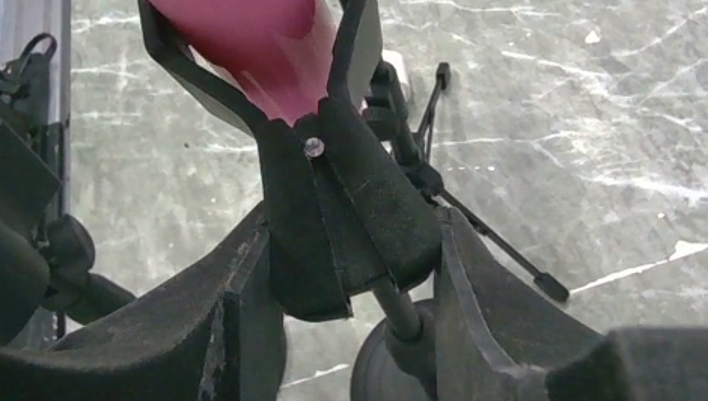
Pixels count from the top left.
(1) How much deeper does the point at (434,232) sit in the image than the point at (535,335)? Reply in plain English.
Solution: My estimate is 4.9 centimeters.
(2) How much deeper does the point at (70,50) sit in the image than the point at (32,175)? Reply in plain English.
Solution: My estimate is 33.1 centimeters.
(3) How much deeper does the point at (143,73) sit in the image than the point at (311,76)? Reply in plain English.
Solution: My estimate is 42.0 centimeters.
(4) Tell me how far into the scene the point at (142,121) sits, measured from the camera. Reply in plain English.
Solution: 55.6 centimeters from the camera.
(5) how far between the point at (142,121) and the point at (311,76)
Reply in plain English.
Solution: About 43.3 centimeters, straight-line.
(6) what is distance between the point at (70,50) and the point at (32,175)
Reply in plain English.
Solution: That's roughly 37.9 centimeters.
